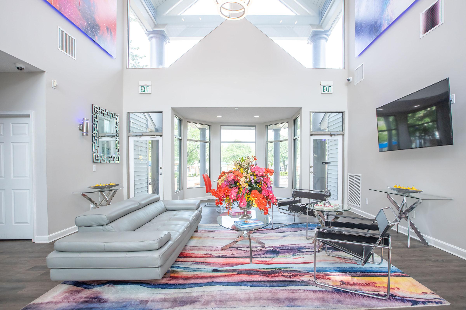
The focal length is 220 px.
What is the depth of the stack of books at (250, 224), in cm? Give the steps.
Opposite edges: (234, 225), (263, 222)
True size: about 37.0 cm
Size in the image = sqrt((263 - 234)^2 + (225 - 222)^2) = 29 px
Depth = focal length * true size / size in the image = 220 * 37.0 / 29 = 280.7 cm
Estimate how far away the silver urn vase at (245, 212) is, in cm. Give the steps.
Opposite edges: (246, 203), (246, 219)
True size: about 21.8 cm
Size in the image = 219 - 203 = 16 px
Depth = focal length * true size / size in the image = 220 * 21.8 / 16 = 299.8 cm
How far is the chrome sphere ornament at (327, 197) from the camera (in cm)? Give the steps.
Opposite edges: (327, 188), (326, 205)
True size: about 27.7 cm
Size in the image = sqrt((327 - 326)^2 + (205 - 188)^2) = 17 px
Depth = focal length * true size / size in the image = 220 * 27.7 / 17 = 358.5 cm
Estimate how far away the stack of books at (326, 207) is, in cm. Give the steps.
Opposite edges: (313, 206), (339, 207)
True size: about 36.8 cm
Size in the image = sqrt((339 - 313)^2 + (207 - 206)^2) = 26 px
Depth = focal length * true size / size in the image = 220 * 36.8 / 26 = 311.4 cm
